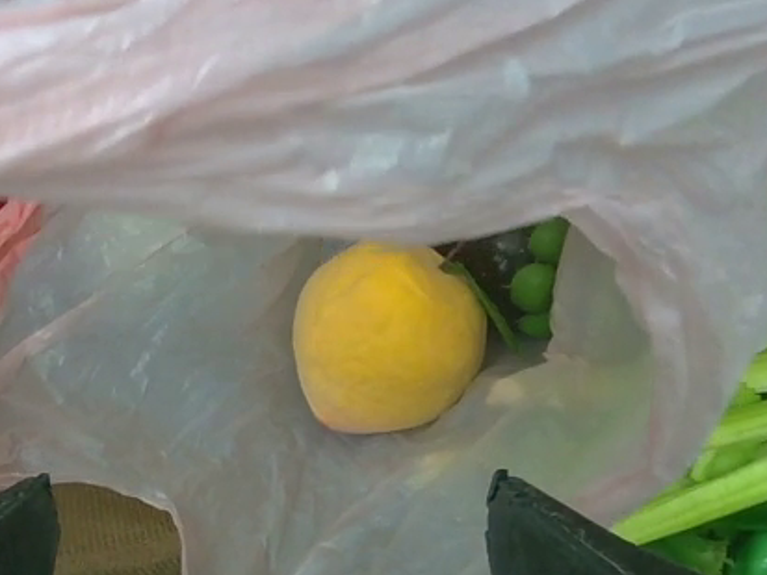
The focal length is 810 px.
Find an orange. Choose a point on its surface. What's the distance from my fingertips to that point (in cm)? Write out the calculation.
Where the fingertips would meet: at (269, 493), depth: about 14.9 cm
Orange: at (389, 336), depth: about 30.1 cm
Forward = object depth - fingertip depth = 30.1 - 14.9 = 15.2 cm
Right of the fingertips: about 4.3 cm
Down from the fingertips: about -3.9 cm
Total distance = sqrt(forward^2 + right^2 + down^2) = sqrt(15.2^2 + 4.3^2 + (-3.9)^2) = 16.3 cm
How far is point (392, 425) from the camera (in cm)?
32.0
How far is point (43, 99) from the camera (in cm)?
12.2
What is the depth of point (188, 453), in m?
0.310
